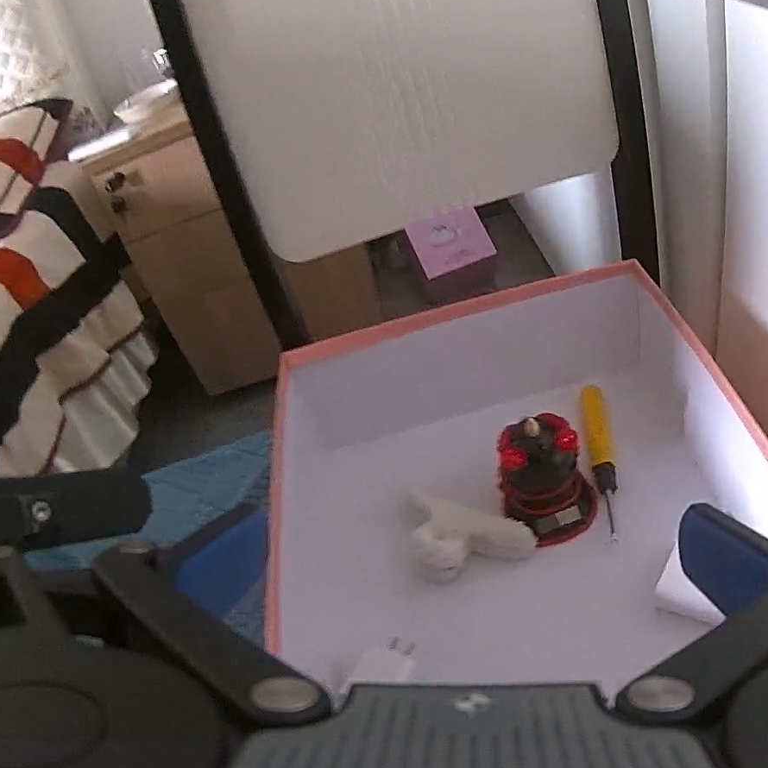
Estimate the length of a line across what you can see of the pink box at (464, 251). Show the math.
True size ≈ 16.8 cm
Edges: (417, 267), (492, 242)
Size in pixels = √((492 - 417)² + (267 - 242)²) = 79 px
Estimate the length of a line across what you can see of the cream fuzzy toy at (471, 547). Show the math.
True size ≈ 8.1 cm
Edges: (411, 534), (521, 558)
Size in pixels = √((521 - 411)² + (558 - 534)²) = 113 px
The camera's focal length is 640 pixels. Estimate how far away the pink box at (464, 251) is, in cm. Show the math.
Distance = focal length · true size / size in pixels = 640 · 16.8 / 79 = 136.1 cm
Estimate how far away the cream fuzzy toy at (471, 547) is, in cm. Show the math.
Distance = focal length · true size / size in pixels = 640 · 8.1 / 113 = 45.9 cm
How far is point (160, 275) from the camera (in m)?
1.05
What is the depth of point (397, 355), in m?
0.53
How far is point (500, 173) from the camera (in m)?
0.50
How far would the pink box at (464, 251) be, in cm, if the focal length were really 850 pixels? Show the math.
Distance = focal length · true size / size in pixels = 850 · 16.8 / 79 = 180.8 cm
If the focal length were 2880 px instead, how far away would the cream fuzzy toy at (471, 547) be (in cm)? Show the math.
Distance = focal length · true size / size in pixels = 2880 · 8.1 / 113 = 206.4 cm
